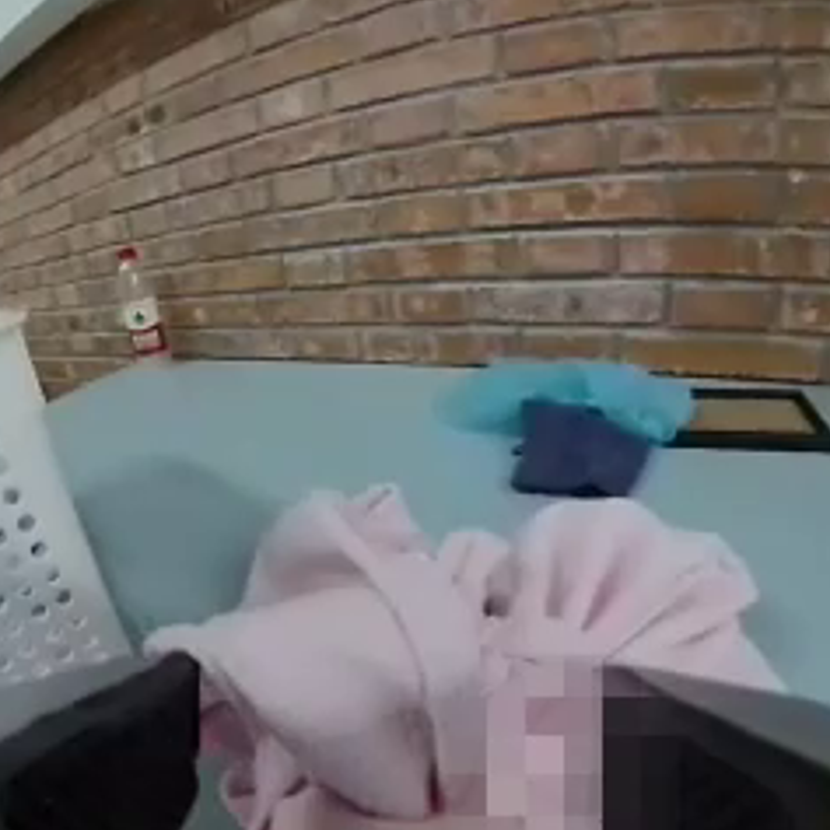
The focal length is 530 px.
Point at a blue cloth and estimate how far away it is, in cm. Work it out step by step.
Pixel: (583, 453)
Opposite edges: (524, 445), (642, 461)
Span in pixels = sqrt((642 - 524)**2 + (461 - 445)**2) = 119 px
Real span ~ 9.9 cm
Distance = focal length * real span / span in pixels = 530 * 9.9 / 119 = 44.1 cm
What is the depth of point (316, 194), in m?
0.728
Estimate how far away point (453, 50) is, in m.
0.562
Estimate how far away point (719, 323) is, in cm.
54.3
